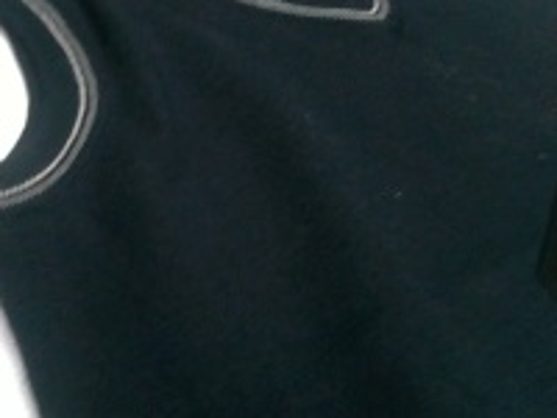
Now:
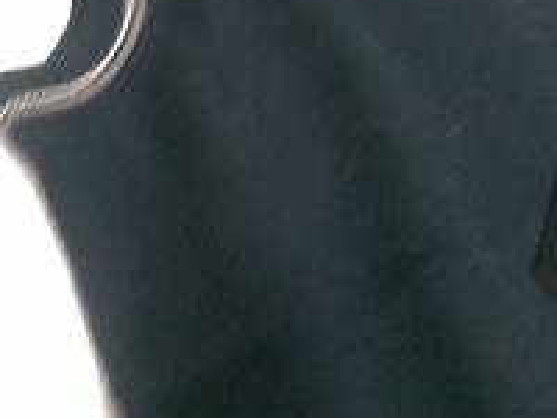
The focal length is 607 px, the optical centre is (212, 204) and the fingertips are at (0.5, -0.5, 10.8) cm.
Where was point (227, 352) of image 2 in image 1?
out of view
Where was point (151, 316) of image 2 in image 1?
[100, 397]
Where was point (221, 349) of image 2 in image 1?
out of view
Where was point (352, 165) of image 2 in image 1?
[298, 234]
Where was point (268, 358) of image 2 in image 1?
out of view
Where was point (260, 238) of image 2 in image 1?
[208, 310]
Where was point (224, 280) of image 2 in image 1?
[173, 354]
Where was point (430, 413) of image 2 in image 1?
out of view
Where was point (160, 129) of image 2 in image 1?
[109, 215]
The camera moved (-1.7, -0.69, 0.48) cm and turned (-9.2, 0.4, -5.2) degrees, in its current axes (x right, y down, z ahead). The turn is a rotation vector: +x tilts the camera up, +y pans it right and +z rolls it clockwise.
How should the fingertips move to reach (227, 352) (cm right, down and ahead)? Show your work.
Match in image 1: out of view, so can't triangulate
Estimated depth ≈ 14.6 cm
Right of the camera = (x - centre x) * depth / focal length = (227 - 212) * 14.6 / 607 = 0.4 cm
Down from the camera = (y - centre y) * depth / focal length = (352 - 204) * 14.6 / 607 = 3.6 cm
From the fingertips = (right, down, depth) - fingertips = (0.4, 3.6, 14.6) - (0.5, -0.5, 10.8) = (-0.1, 4.1, 3.8) cm
Between the fingers? no
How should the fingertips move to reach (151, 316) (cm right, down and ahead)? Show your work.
Match in image 1: (100, 397)
Lens distortion: small
Without the rotation = (100, 397) rotated by (9.2, -0.4, 5.2) degrees = (88, 284)
Parallax in x = 88 - 151 = -63 px
Pixels from centre = 88 - 212 = -124 px
Depth = (focal length * move right - pixels from centre * move ahead) / parallax = (607 * (-1.7) - (-124) * 0.48) / (-63) = (-1031.9 - (-59.52)) / (-63) = -972.38 / (-63) = 15.4 cm
Right of the camera = (x - centre x) * depth / focal length = (151 - 212) * 15.4 / 607 = -1.5 cm
Down from the camera = (y - centre y) * depth / focal length = (316 - 204) * 15.4 / 607 = 2.8 cm
From the fingertips = (right, down, depth) - fingertips = (-1.5, 2.8, 15.4) - (0.5, -0.5, 10.8) = (-2.0, 3.3, 4.6) cm
Between the fingers? no
